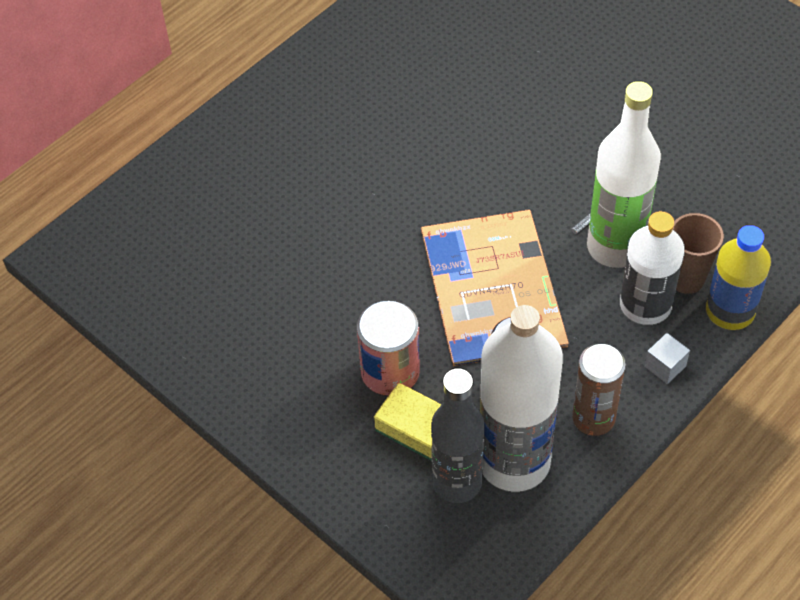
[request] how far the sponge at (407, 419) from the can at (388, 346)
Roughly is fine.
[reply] 0.1 metres
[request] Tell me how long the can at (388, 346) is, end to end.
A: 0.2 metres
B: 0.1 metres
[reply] B
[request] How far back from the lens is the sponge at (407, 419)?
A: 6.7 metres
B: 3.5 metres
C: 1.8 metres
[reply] C
